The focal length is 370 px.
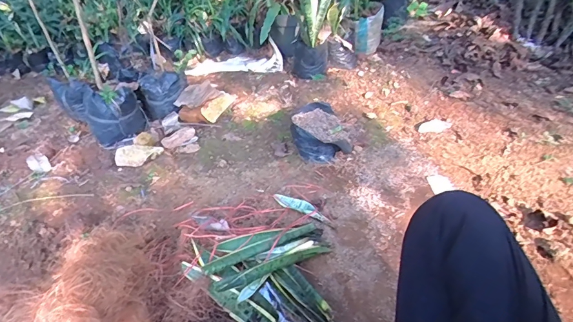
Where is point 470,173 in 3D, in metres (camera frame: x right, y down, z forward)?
(0.514, 0.035, 1.027)

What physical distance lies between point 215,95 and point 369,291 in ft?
2.86

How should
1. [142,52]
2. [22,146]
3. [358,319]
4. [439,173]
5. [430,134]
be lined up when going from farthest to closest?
[142,52] → [22,146] → [430,134] → [439,173] → [358,319]

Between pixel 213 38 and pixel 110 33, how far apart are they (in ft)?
1.68

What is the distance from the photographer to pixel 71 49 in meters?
1.74

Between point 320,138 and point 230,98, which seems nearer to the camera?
point 320,138

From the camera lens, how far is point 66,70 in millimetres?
1343

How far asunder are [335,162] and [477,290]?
2.197ft

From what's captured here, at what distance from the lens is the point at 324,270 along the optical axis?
84.0cm

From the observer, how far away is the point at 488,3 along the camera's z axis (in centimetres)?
175.0

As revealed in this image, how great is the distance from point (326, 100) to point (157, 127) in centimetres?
64.6

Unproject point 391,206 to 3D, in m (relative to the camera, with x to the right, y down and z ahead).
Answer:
(0.282, 0.123, 0.987)

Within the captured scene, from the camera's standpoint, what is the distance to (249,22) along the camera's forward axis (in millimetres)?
1657

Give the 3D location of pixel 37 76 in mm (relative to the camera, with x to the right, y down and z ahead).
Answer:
(-1215, -413, 1786)

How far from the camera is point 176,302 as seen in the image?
0.76 m

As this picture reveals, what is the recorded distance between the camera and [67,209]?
3.628ft

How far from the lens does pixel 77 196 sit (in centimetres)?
113.7

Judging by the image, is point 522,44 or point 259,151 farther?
point 522,44

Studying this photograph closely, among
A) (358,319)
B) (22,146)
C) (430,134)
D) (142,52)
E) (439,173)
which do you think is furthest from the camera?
(142,52)

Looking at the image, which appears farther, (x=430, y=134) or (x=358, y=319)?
(x=430, y=134)

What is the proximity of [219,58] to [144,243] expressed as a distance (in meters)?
1.01

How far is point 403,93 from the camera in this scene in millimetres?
1340

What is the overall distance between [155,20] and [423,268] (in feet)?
6.14
